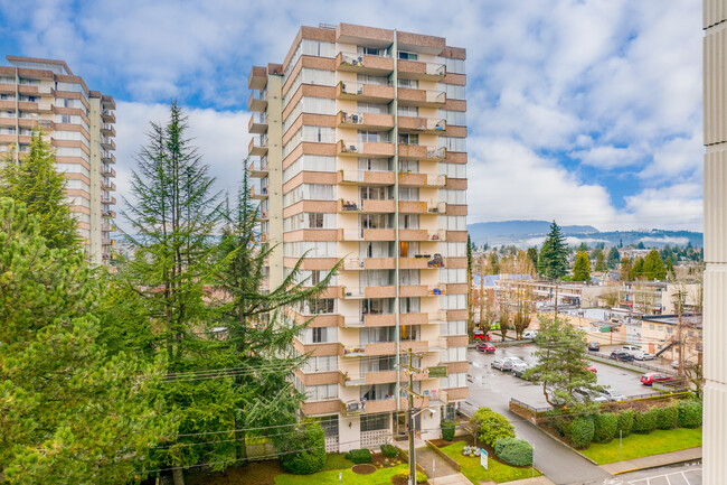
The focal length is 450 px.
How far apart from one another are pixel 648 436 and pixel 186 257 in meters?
31.2

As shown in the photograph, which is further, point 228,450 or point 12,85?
point 12,85

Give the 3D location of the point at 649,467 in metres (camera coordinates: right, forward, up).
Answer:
(16.48, 25.70, -12.97)

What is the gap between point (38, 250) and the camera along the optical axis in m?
11.0

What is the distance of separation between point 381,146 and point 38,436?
21926 mm

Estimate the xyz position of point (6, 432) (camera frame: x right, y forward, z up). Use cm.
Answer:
(-788, 982, -419)

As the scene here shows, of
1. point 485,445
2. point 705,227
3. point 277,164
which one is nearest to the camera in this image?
point 705,227

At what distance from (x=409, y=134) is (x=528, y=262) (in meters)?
54.1

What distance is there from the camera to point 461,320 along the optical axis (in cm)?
2975

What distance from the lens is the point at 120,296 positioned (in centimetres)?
2119

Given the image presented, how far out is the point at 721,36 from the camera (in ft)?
14.8

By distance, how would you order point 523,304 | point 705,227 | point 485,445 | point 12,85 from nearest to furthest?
point 705,227
point 485,445
point 12,85
point 523,304

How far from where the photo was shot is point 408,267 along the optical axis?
1097 inches

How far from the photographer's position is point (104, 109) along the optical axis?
53469 millimetres

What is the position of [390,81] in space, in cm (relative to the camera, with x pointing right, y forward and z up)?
(176, 2869, 1037)

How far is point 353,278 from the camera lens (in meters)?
27.8

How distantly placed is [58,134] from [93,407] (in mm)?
41532

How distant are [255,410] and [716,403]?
1838 centimetres

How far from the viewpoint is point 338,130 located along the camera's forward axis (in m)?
27.8

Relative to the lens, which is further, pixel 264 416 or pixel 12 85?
pixel 12 85

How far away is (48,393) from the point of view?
1141cm

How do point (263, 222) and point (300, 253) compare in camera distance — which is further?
point (263, 222)

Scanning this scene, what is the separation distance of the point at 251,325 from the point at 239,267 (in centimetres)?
348
